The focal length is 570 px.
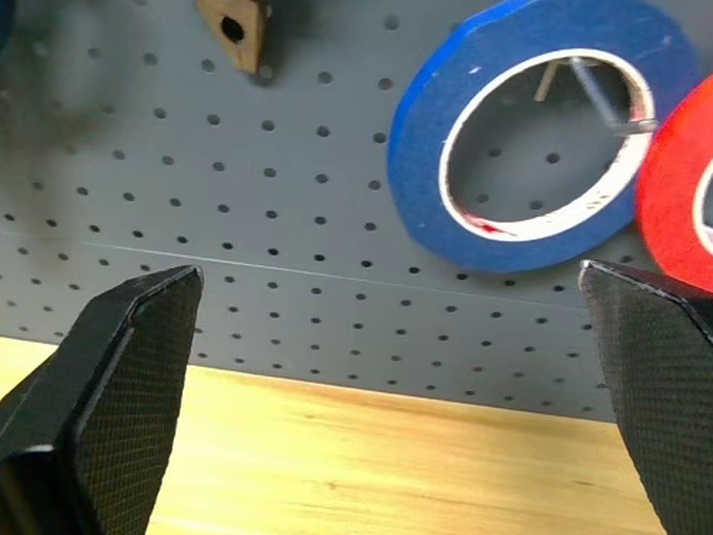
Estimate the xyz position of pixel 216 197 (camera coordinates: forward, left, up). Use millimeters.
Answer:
(276, 71, 35)

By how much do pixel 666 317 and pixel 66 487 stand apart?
0.258 ft

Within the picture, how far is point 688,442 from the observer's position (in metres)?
0.075

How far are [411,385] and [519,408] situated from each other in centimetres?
7.6

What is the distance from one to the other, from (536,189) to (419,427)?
164 mm

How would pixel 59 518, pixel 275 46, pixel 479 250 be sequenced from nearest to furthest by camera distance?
pixel 59 518
pixel 275 46
pixel 479 250

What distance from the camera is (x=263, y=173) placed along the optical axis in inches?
10.36

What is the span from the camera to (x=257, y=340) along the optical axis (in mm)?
358

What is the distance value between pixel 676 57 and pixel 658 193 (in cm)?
5.1

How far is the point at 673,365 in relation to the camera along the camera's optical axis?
78 mm

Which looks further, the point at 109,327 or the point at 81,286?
the point at 81,286

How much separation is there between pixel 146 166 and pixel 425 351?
0.652ft

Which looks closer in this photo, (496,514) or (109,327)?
(109,327)

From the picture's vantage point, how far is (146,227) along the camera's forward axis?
0.961 ft

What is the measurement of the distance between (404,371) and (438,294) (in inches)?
2.91

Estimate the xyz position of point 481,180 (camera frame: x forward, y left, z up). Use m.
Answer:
(0.248, -0.055, 0.039)

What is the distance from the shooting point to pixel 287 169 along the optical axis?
26.1 cm

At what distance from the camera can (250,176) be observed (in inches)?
10.43

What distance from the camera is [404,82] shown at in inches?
8.79

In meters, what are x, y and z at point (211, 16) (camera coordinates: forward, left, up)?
(0.206, 0.055, 0.096)

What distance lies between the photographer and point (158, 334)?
0.261 ft

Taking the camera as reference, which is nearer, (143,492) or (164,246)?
(143,492)

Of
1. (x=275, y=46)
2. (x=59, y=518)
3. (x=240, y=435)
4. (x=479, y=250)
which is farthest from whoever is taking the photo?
(x=240, y=435)
